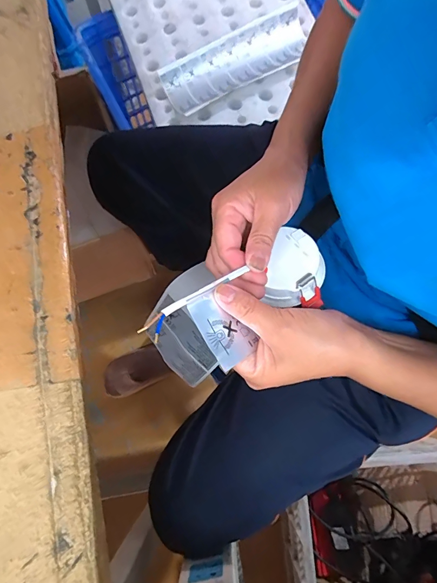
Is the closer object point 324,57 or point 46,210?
point 46,210

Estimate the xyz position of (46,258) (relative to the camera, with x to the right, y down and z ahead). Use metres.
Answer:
(-0.127, -0.024, 0.266)

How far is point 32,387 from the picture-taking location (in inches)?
9.52

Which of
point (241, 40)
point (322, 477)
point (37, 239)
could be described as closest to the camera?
point (37, 239)

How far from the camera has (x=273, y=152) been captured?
0.305 m

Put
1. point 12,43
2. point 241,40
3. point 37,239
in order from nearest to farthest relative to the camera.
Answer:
point 37,239, point 12,43, point 241,40

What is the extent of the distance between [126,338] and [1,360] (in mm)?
794

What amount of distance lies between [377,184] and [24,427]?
28.8 cm

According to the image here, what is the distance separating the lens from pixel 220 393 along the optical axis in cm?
42.6

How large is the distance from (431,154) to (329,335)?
123 mm

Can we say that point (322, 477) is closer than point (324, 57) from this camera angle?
No

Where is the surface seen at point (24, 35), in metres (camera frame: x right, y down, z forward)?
(-0.168, -0.221, 0.318)

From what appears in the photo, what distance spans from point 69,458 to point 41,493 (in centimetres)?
2.7

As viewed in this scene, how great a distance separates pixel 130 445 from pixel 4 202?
0.801m

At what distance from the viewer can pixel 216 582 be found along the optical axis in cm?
32.3

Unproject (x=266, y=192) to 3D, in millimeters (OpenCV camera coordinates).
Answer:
(37, -76, 279)

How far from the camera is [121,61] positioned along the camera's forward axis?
2.938 ft

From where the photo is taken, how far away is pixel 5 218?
0.909 ft

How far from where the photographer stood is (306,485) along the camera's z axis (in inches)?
14.51

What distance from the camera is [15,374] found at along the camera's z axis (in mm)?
244

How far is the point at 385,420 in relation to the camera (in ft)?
1.168

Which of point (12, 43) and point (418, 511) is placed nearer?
point (12, 43)

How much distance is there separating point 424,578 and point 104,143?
1.014m
